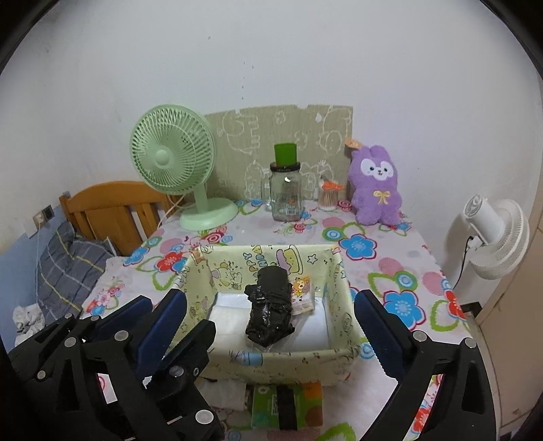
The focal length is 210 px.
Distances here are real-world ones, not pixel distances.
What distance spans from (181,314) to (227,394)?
0.152 meters

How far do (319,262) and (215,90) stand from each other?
53.8cm

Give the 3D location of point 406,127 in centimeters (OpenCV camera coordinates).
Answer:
(38.8, -30.0, 44.6)

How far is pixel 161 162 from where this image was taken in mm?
375

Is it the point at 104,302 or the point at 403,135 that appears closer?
the point at 104,302

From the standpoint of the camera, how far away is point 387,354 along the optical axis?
67 mm

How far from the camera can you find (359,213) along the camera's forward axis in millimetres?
468

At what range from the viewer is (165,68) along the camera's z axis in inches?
17.30

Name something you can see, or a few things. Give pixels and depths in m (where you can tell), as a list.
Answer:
- purple plush bunny [375,187]: 0.444 m
- green desk fan [176,163]: 0.385 m
- small cartoon-bear packet [302,293]: 0.245 m
- green tissue pack [288,404]: 0.158 m
- white fan [495,234]
- pale yellow cartoon-print fabric box [238,268]: 0.282 m

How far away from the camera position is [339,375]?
16.2 cm

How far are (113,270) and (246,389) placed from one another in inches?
23.70

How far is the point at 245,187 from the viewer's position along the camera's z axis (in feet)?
2.080

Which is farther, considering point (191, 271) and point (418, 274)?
point (418, 274)

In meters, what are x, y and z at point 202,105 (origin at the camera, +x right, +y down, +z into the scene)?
(-0.199, -0.372, 0.509)

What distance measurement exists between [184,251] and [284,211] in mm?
251

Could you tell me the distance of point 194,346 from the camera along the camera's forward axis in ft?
0.311

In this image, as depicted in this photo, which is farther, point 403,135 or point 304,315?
point 403,135

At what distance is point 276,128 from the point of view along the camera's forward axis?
52.6 centimetres
